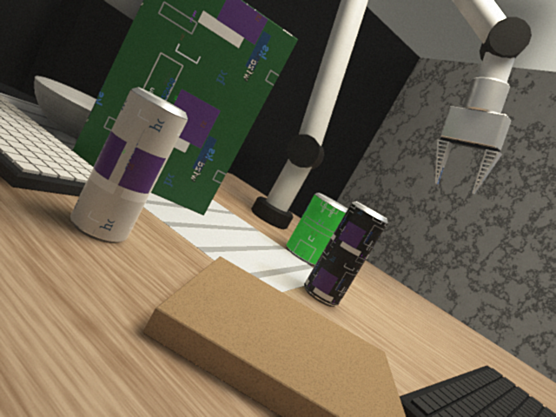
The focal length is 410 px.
Q: Can you tell if the box near (x=274, y=347) is closer to the camera than the can near (x=128, y=167)?
A: Yes.
Q: Which one is farther, camera-wise: the surface at (x=140, y=49) or the surface at (x=29, y=187)? Answer in a sentence.
A: Between the surface at (x=140, y=49) and the surface at (x=29, y=187), the greater distance from the camera belongs to the surface at (x=140, y=49).
Q: Guess how far the surface at (x=490, y=64) is from the lens. Answer in a sentence.
A: The distance from the camera to the surface at (x=490, y=64) comes out to 73.7 cm.
Q: Tell me which of the surface at (x=91, y=199) and the surface at (x=231, y=388) sits nearer to the lens. Answer in a sentence.
A: Of the surface at (x=91, y=199) and the surface at (x=231, y=388), the lower depth value goes to the surface at (x=231, y=388).
Q: Please tell me the depth of the surface at (x=135, y=234) as seen from the camera. Answer in a sentence.
A: The surface at (x=135, y=234) appears at a camera distance of 41.9 cm.
Q: Could you estimate how far the surface at (x=431, y=400) is from the camera? Tell me briefly.
A: The surface at (x=431, y=400) sits 37.2 cm from the camera.
